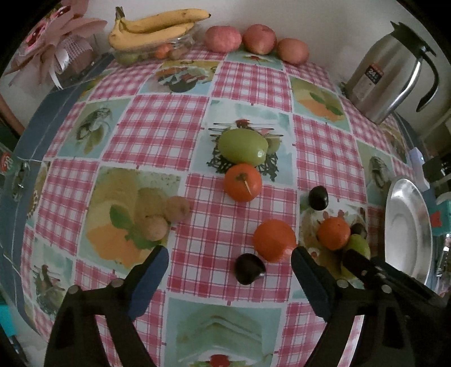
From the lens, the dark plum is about 140 millimeters away.
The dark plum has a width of 28 millimeters.
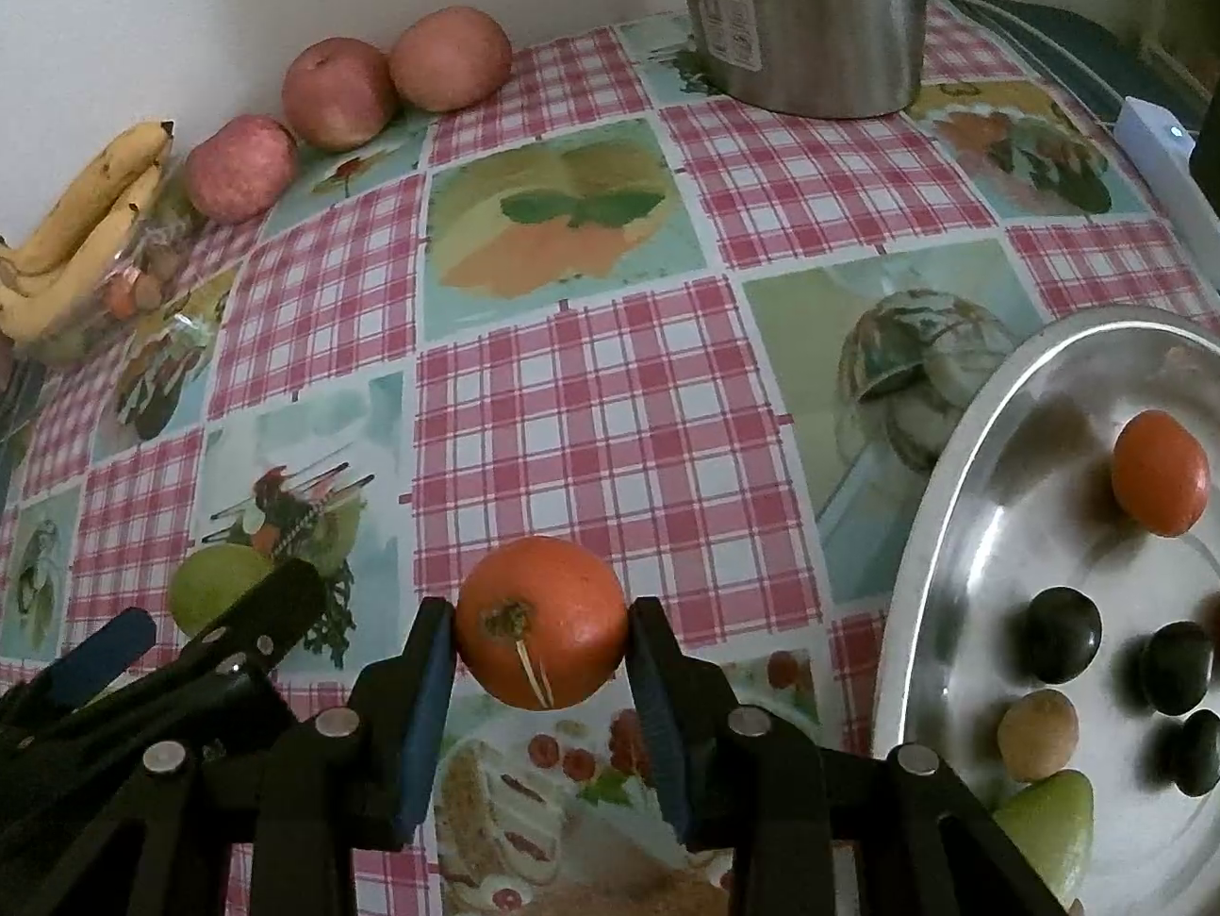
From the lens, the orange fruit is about 102 millimeters away.
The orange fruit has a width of 33 millimeters.
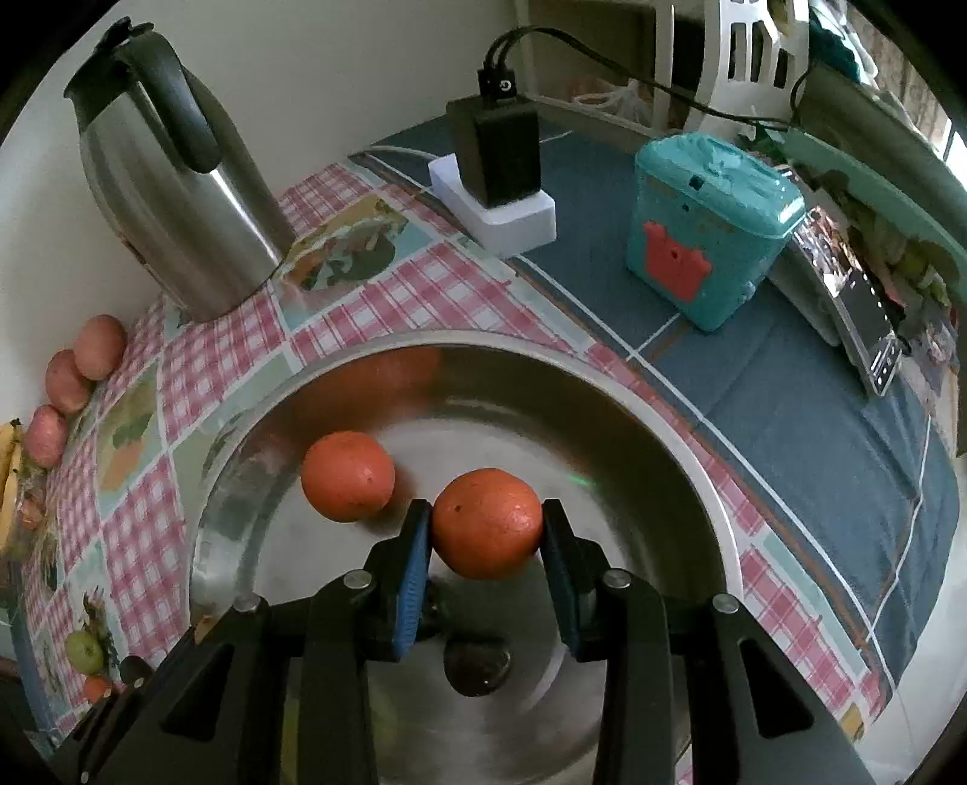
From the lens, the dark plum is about 109 millimeters away.
